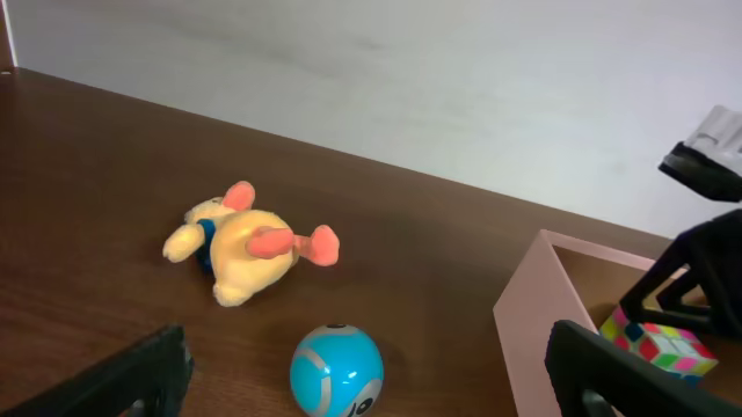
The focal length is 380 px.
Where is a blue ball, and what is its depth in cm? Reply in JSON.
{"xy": [336, 363], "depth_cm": 21.6}
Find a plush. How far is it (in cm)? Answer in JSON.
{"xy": [244, 242], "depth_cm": 27.7}
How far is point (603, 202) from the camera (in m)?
0.642
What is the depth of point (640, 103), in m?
0.559
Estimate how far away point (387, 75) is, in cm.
55.2
